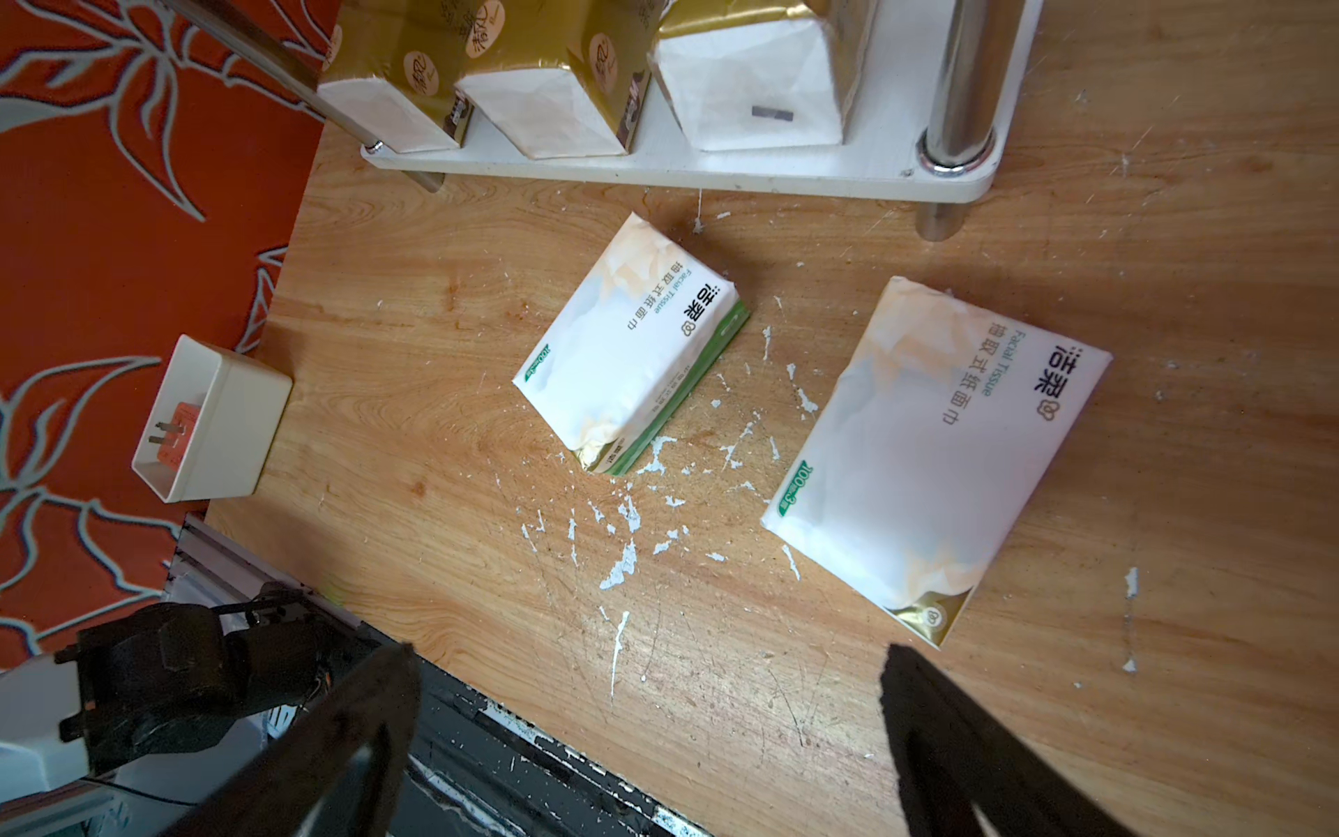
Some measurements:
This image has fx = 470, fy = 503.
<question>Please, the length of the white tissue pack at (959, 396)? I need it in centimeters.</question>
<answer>12.9 cm</answer>
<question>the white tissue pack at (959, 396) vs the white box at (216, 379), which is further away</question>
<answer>the white box</answer>
